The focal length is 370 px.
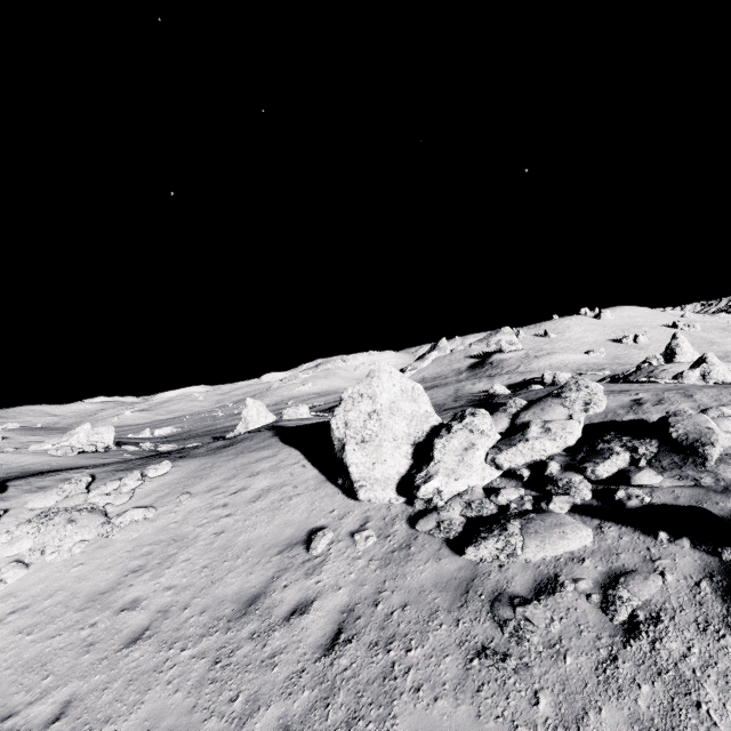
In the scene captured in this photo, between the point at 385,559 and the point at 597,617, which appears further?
the point at 385,559

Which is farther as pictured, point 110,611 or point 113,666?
point 110,611

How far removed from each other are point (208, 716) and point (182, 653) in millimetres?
1520

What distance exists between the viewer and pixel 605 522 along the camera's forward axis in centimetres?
609

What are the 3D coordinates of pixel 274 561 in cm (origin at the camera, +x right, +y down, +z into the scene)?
(-200, 432, 805)

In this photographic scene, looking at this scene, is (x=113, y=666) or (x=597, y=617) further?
(x=113, y=666)

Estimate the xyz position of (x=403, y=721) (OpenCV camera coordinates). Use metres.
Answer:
(0.46, 4.25, 4.36)

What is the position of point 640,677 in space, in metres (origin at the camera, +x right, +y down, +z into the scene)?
(2.98, 3.39, 3.96)

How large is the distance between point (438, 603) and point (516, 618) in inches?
47.6

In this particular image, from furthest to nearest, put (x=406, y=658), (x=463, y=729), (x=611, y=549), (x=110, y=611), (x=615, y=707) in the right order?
1. (x=110, y=611)
2. (x=611, y=549)
3. (x=406, y=658)
4. (x=463, y=729)
5. (x=615, y=707)

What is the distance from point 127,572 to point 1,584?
3.69 m

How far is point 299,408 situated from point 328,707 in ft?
111

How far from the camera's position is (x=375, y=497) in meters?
8.98

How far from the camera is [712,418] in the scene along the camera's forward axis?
704cm

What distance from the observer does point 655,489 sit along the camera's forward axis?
6.43 metres

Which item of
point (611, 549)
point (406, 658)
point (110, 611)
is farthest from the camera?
point (110, 611)

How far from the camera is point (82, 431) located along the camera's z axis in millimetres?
31016

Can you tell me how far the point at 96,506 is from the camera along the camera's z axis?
12406mm

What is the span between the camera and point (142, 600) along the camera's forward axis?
7949 millimetres

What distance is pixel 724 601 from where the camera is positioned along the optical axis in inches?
172

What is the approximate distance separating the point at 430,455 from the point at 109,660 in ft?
24.3

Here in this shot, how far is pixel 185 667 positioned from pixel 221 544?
3.28 m

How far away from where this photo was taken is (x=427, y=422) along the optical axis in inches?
408
